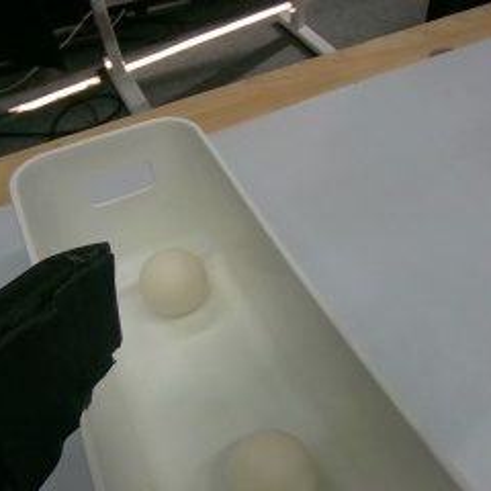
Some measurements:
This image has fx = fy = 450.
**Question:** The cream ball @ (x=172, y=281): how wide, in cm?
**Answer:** Looks like 3.8 cm.

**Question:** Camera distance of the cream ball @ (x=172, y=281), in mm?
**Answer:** It's 252 mm away.

